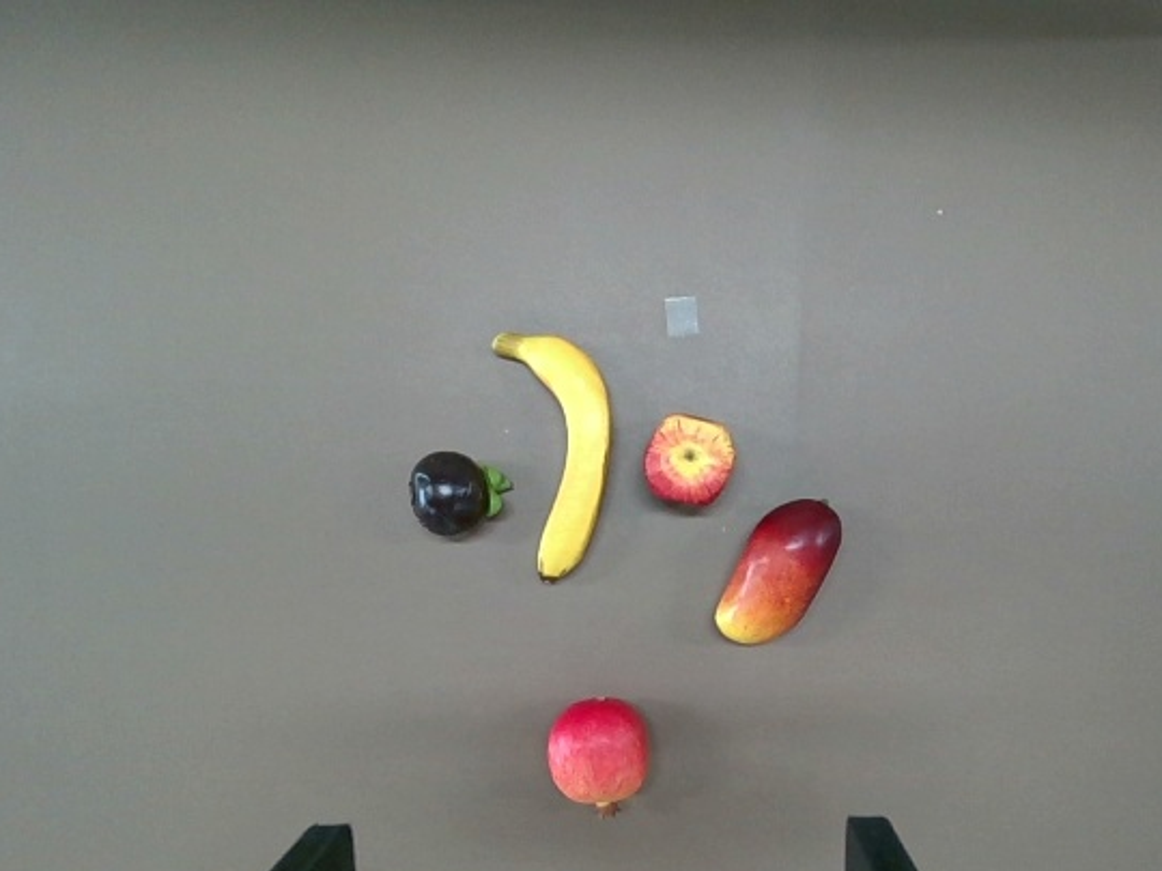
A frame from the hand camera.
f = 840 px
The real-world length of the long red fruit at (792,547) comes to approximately 5 in.
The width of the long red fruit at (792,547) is 2 in.
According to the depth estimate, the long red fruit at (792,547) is 24 in from the camera.
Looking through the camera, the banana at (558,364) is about 24 in away.
